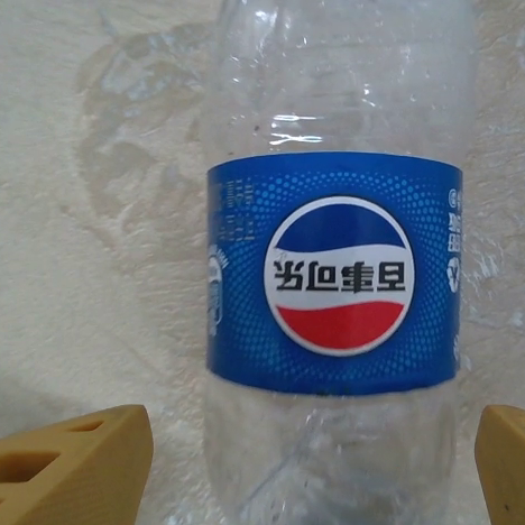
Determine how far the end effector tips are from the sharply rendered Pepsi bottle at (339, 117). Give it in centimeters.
Approx. 6.2 cm.
